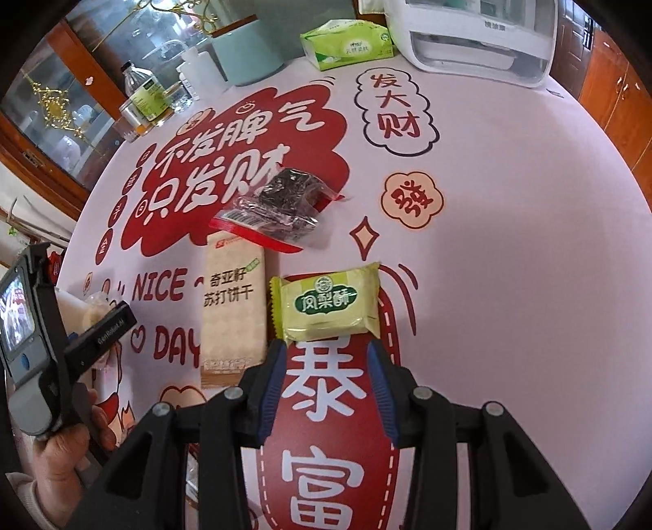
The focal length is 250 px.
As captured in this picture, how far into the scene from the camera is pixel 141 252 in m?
0.24

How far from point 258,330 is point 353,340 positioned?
6.2 cm

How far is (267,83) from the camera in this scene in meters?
0.32

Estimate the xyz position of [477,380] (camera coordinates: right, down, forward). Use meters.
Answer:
(0.094, 0.063, 0.127)

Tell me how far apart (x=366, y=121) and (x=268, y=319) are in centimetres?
22.0

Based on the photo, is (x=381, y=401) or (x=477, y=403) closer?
(x=381, y=401)

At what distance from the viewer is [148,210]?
0.27 meters

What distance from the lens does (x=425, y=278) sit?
157 millimetres

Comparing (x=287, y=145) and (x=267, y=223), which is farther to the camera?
(x=287, y=145)

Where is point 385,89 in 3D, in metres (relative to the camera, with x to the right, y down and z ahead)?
(0.074, -0.242, 0.242)

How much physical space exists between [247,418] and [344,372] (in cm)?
8.8

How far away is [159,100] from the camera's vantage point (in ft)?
1.15

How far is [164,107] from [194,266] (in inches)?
18.86

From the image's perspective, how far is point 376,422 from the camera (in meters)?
0.13

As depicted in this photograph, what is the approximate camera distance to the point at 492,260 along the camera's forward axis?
0.488ft

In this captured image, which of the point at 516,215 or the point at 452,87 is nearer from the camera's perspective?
the point at 516,215

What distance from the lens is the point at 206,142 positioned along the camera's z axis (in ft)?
0.94

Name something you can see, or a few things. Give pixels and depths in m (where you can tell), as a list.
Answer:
- beige cracker pack (234, 314): 0.163 m
- yellow-green cake packet (330, 304): 0.148 m
- green tissue pack (346, 42)
- white appliance (472, 36)
